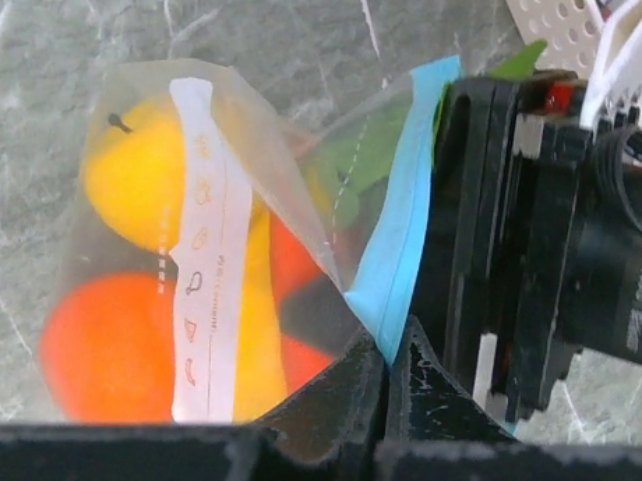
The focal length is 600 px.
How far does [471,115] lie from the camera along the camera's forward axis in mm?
140

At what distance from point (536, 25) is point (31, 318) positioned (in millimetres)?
326

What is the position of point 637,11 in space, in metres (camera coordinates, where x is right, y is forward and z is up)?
(0.076, 0.136, 0.056)

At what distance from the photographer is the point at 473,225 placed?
146 millimetres

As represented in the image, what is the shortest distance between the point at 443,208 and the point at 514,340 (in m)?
0.040

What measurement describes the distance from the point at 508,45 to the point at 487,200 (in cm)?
27.5

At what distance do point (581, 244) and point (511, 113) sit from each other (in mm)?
39

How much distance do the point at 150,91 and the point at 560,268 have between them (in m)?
0.255

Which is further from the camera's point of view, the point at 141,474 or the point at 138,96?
the point at 138,96

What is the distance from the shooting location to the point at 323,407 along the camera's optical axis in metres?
0.088

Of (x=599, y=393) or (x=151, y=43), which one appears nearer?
(x=151, y=43)

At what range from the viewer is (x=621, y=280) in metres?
0.142

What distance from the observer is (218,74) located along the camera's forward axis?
13.39 inches

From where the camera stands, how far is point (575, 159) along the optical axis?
0.131 metres

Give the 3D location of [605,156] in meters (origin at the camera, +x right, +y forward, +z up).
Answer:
(0.070, 0.140, 0.021)

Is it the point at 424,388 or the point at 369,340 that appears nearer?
the point at 424,388

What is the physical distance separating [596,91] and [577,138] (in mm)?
18

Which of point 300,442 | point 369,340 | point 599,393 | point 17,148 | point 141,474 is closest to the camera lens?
point 141,474

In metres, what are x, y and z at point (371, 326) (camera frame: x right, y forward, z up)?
(0.011, 0.125, -0.018)

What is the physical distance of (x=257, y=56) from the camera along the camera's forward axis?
1.135 ft

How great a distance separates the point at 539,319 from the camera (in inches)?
5.83

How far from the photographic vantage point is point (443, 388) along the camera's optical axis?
3.68 inches

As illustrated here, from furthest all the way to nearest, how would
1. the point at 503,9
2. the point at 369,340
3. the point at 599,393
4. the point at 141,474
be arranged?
the point at 599,393 > the point at 503,9 > the point at 369,340 > the point at 141,474
